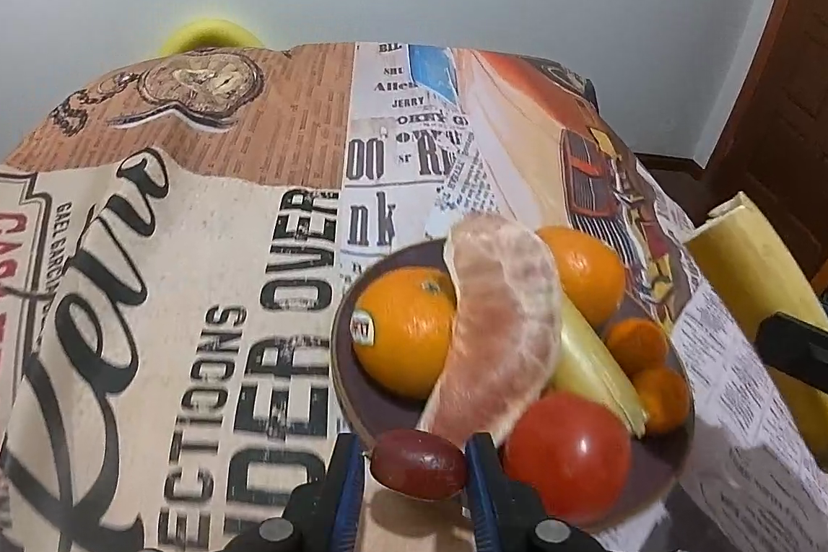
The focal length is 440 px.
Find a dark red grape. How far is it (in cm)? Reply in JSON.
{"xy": [420, 465], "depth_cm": 11.2}
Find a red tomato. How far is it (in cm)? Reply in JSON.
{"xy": [567, 457], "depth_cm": 13.9}
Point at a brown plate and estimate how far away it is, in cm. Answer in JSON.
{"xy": [670, 470], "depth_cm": 17.6}
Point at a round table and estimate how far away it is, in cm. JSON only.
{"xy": [128, 315], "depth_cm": 20.9}
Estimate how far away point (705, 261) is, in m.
0.132
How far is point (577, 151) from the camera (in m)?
0.367
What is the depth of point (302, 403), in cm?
19.5
